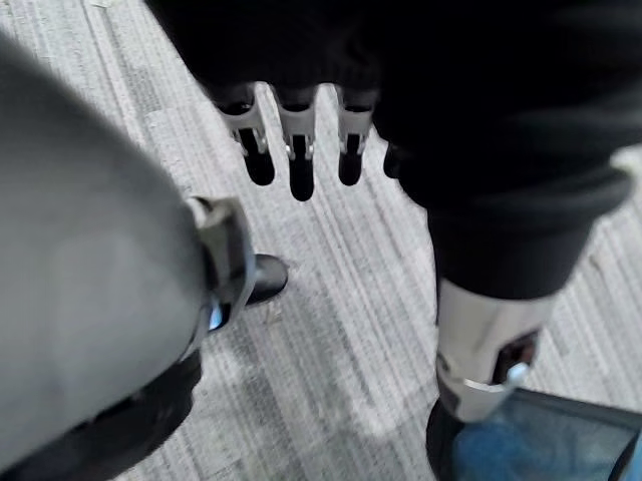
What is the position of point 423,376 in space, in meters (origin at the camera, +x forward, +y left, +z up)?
(0.433, -0.134, -0.184)

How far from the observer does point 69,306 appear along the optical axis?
0.064 metres

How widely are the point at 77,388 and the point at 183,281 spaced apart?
0.033m

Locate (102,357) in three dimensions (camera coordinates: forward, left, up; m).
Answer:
(0.070, 0.053, -0.026)

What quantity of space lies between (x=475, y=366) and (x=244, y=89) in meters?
0.102

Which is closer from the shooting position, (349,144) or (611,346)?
(349,144)

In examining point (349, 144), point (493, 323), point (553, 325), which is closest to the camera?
point (493, 323)

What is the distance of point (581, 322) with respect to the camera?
1.719 ft

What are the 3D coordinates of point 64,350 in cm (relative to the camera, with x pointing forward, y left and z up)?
(6.3, 5.6, -2.2)

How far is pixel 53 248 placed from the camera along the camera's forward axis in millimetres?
61

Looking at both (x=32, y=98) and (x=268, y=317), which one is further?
(x=268, y=317)

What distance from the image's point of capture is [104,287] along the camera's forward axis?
7.0cm

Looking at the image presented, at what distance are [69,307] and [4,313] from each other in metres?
0.010

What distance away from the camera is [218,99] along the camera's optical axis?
3.73 inches

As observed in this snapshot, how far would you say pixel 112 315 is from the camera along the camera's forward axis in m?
0.071

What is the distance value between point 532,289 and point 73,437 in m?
0.106

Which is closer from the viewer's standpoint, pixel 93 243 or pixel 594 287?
pixel 93 243

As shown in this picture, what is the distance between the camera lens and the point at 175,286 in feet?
0.281

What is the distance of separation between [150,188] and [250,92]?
5.2 cm

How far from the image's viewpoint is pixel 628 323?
0.558m

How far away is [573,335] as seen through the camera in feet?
1.681

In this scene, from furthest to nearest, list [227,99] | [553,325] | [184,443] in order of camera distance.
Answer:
1. [553,325]
2. [184,443]
3. [227,99]
